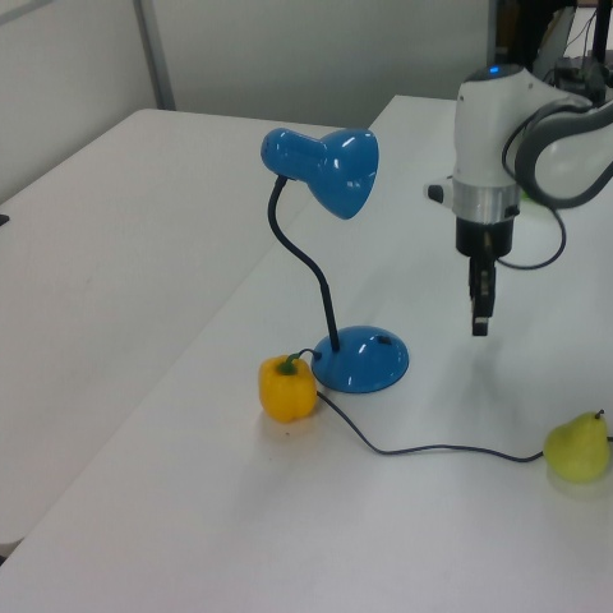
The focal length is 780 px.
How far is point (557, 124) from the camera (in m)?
0.821
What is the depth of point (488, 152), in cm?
91.5
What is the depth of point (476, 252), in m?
0.989
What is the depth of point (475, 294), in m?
0.989
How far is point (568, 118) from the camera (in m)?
0.838
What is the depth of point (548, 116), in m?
0.861
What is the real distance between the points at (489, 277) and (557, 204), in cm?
17.4
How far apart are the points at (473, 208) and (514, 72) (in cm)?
16.7
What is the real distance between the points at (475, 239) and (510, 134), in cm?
14.1
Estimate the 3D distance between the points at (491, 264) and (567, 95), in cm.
22.7
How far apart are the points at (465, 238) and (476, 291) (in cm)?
7.0
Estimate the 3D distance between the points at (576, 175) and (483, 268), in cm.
21.4
